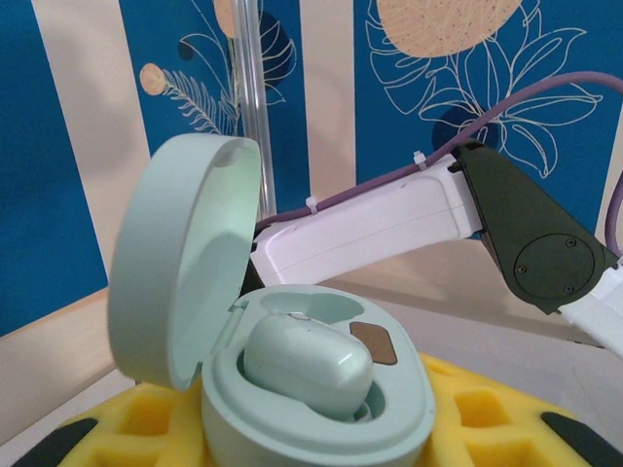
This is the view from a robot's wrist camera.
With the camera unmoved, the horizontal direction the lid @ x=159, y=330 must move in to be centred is right.
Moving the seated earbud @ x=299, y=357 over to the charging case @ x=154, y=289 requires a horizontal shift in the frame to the left.
